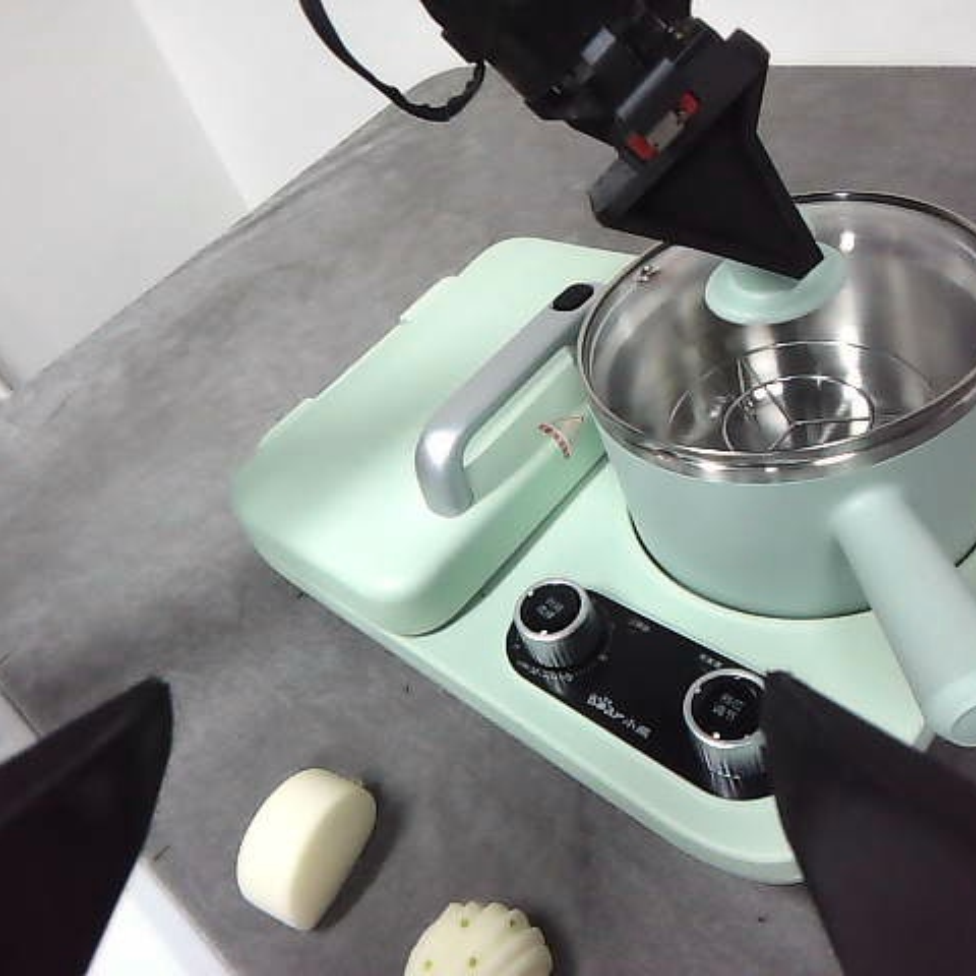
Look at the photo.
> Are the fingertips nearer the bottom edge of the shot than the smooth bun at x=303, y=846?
no
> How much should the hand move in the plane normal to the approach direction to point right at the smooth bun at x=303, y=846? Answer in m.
0.069 to the left and 0.210 down
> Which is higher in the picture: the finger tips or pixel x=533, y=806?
the finger tips
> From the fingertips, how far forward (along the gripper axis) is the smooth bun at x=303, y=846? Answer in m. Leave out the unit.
0.202
